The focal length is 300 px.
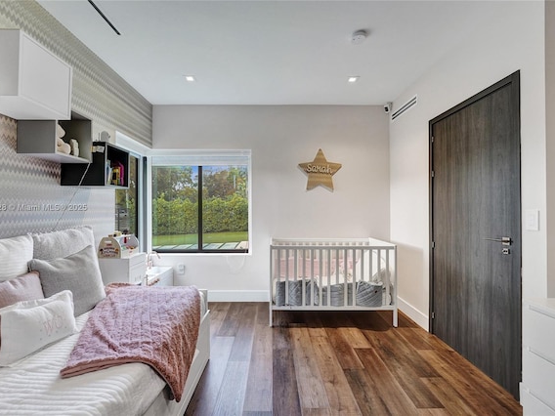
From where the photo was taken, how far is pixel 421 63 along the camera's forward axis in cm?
274

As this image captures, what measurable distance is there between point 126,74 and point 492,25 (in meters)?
3.10

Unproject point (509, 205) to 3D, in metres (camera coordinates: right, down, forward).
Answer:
(1.47, -0.02, 1.90)

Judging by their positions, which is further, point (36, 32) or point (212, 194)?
point (212, 194)

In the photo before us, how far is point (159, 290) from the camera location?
2048mm

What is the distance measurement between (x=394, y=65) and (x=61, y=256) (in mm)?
3122

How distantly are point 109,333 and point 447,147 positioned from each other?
111 inches

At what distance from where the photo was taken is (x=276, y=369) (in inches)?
86.3

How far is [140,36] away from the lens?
2.28 metres

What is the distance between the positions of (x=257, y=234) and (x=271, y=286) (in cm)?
97

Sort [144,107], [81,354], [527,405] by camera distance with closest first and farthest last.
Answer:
1. [81,354]
2. [527,405]
3. [144,107]

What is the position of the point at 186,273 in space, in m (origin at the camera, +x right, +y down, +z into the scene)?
(-1.19, 0.86, 3.86)

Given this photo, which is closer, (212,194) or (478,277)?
(478,277)

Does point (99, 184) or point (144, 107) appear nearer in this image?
point (99, 184)

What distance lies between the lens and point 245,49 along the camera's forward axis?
2.46 meters

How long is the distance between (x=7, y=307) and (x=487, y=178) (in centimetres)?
289

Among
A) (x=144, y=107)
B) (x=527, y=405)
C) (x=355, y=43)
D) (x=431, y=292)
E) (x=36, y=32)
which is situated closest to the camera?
(x=527, y=405)

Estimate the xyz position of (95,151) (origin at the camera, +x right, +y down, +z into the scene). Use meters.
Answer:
(-1.41, -0.43, 2.28)

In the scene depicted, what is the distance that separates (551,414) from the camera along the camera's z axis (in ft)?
4.62

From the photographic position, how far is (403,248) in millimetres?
3455

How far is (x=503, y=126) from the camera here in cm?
196

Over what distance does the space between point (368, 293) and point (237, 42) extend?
2.59 meters

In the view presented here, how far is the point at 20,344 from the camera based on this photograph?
1274 mm
